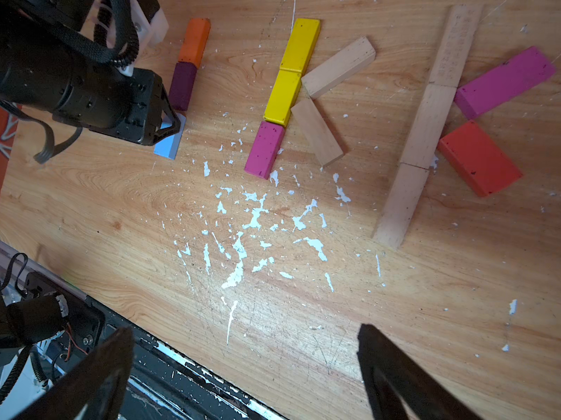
Comparing the orange block located at (198,28) and the red block located at (479,161), the smaller distance from the camera belongs to the red block.
The distance from the camera to the yellow block located at (306,28) is twenty-eight centimetres.
A gripper closing on the yellow block located at (306,28) needs an opening of about three centimetres.
The camera depth at the magenta block located at (502,89) is twenty-one centimetres.
